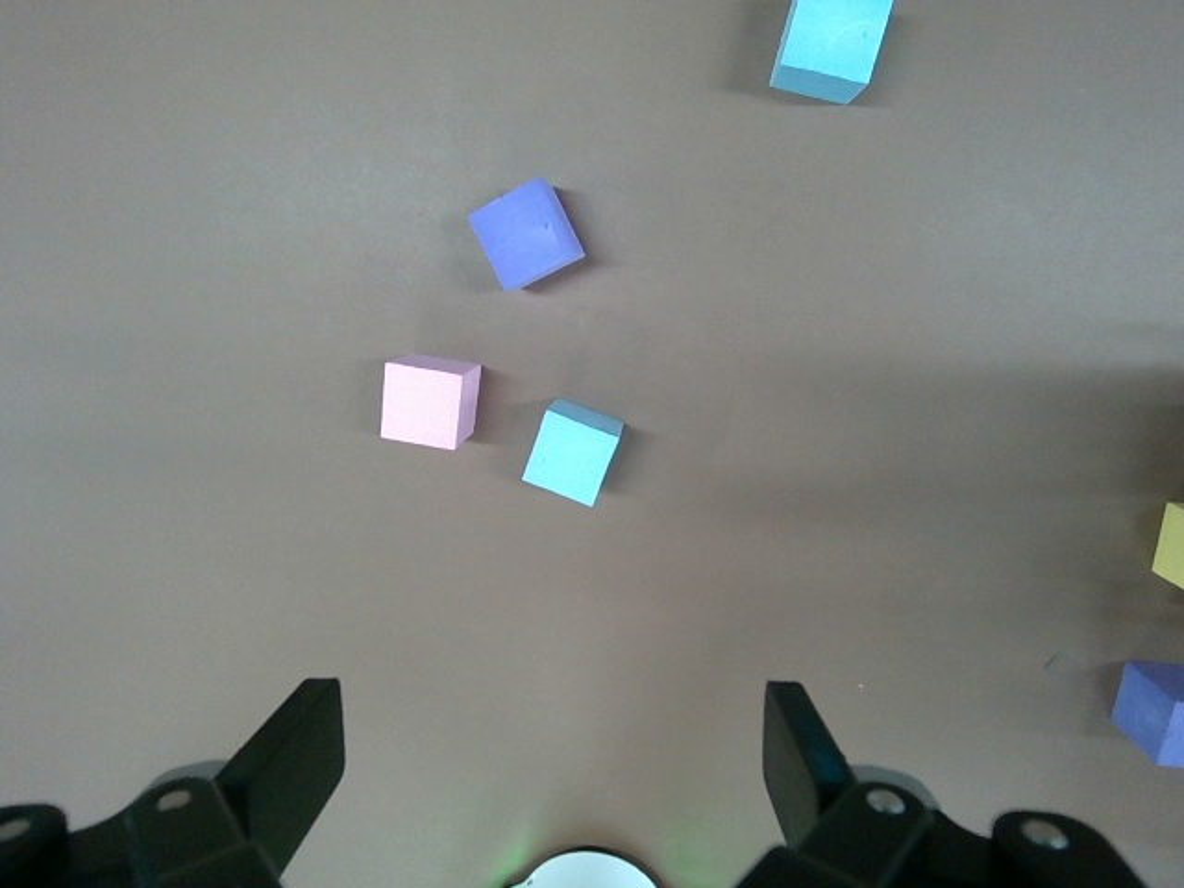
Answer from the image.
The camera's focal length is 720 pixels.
Is the x-value of the purple cube @ [528, 239] larger than that of the light blue block @ [833, 37] in the image?
No

To stop the purple block @ [1149, 707] from being pushed sideways into the purple cube @ [528, 239], which side of the purple block @ [1149, 707] should a stopper go on, right or left, as the camera sees it?
Left

Cutting the photo along a vertical line between the light blue block @ [833, 37] and the purple block @ [1149, 707], which half, left or right, would the light blue block @ [833, 37] end up in?
Left

